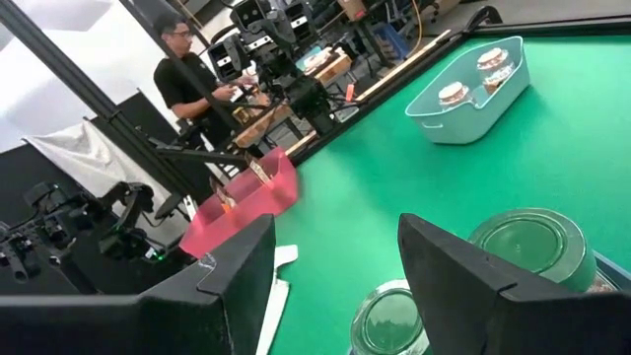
How far away is the greenish jars from the hand's fingertips in cm?
Answer:
8.0
